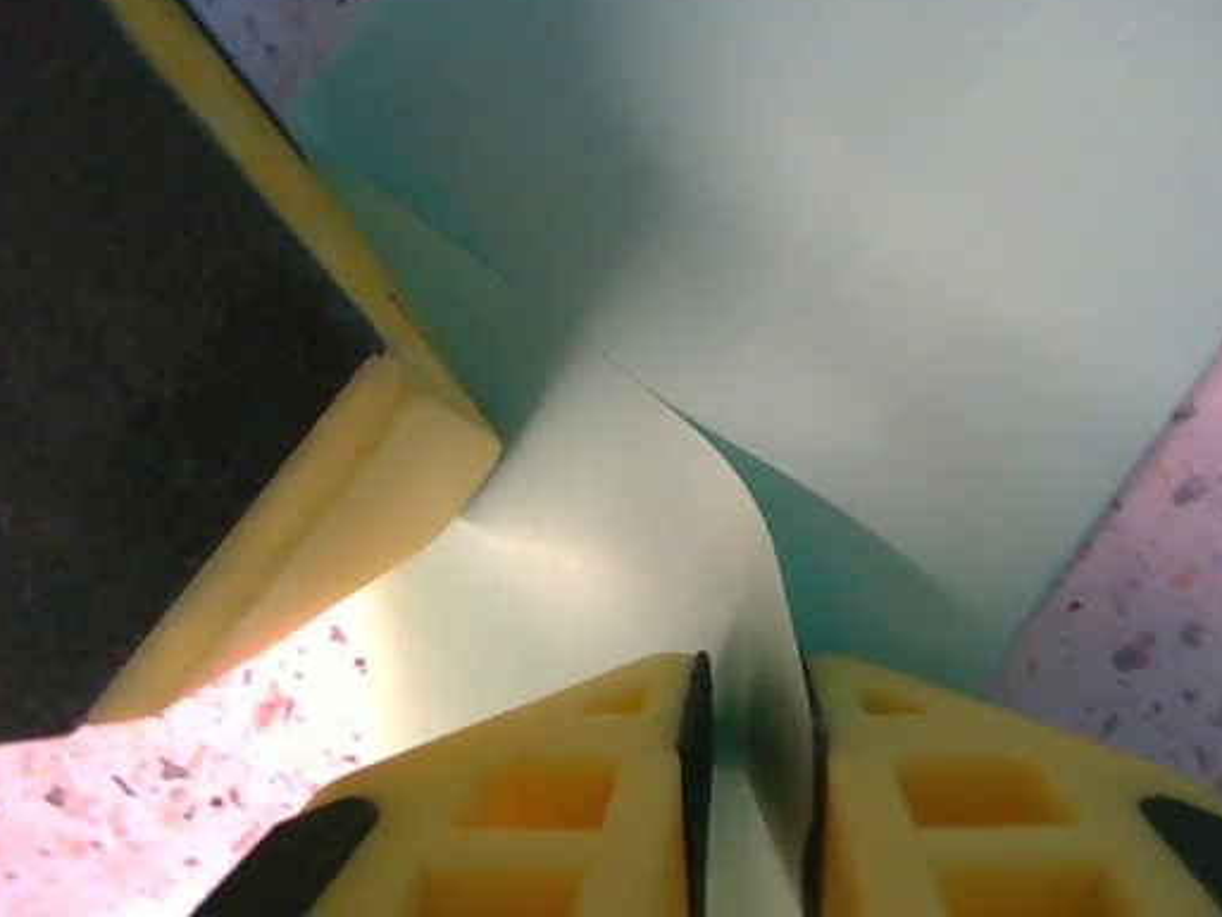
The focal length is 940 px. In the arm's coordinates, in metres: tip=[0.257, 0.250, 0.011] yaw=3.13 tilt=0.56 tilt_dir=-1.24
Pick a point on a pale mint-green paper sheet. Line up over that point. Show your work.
Pale mint-green paper sheet: pixel (903, 108)
Going straight down, the gripper lands at: (753, 701)
Offset right in the picture ~ 0.016 m
Offset up in the picture ~ 0.059 m
Picture right, in the arm's axes = (cos(yaw), sin(yaw)) = (cos(3.13), sin(3.13)) = (-1.000, 0.012)
Picture up, in the arm's axes = (-sin(yaw), cos(yaw)) = (-0.012, -1.000)
Move = offset right * picture right + offset up * picture up = 0.016 * (-1.000, 0.012) + 0.059 * (-0.012, -1.000) = (-0.017, -0.059) m
New position = tip + move = (0.257, 0.250) + (-0.017, -0.059) = (0.240, 0.191) m
Distance to move = sqrt((-0.017)**2 + (-0.059)**2) = 0.061 m
Lined up before the move (within 0.02 m)? 0.061 >= 0.02, so no
